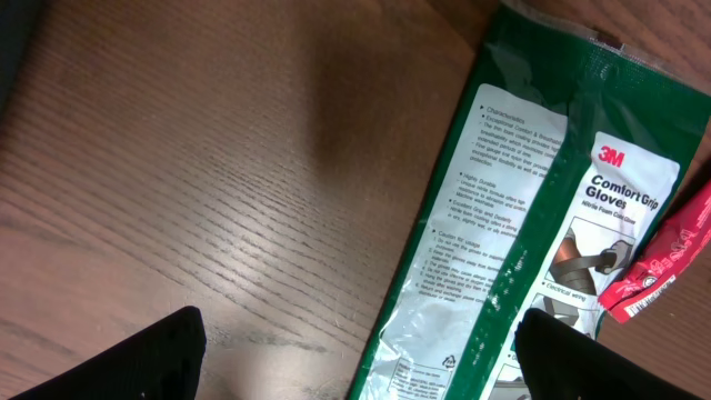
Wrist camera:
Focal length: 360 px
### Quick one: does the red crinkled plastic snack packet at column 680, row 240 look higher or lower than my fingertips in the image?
Higher

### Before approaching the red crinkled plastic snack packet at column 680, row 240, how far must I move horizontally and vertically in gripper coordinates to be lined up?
Right 182 millimetres, down 37 millimetres

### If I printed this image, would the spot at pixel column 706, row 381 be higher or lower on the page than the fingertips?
Lower

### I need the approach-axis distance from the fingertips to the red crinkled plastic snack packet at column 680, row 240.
101 millimetres

